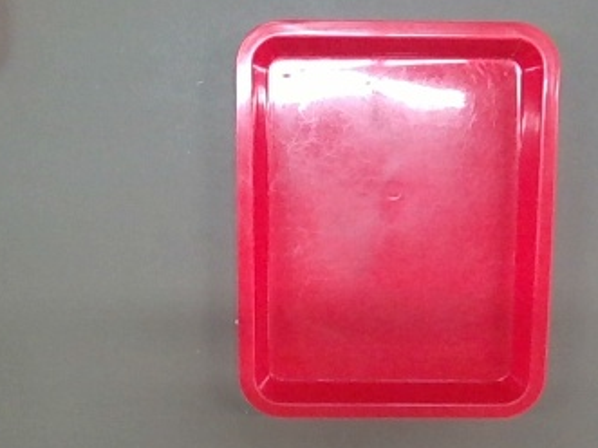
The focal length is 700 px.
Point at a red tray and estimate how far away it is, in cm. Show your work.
Location: (396, 141)
Edge pixels: (397, 22), (397, 416)
Size in pixels = 416 − 22 = 394 px
True size ≈ 32.8 cm
Distance from the camera = focal length × true size ÷ size in pixels = 700 × 32.8 ÷ 394 = 58.3 cm
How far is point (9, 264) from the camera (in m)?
0.615
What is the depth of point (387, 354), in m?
0.624
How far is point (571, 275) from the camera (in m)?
0.615
